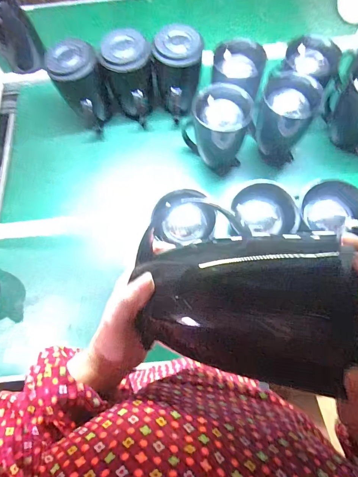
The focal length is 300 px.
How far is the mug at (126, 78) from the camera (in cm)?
76.3
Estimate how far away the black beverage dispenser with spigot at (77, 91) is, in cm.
75.0
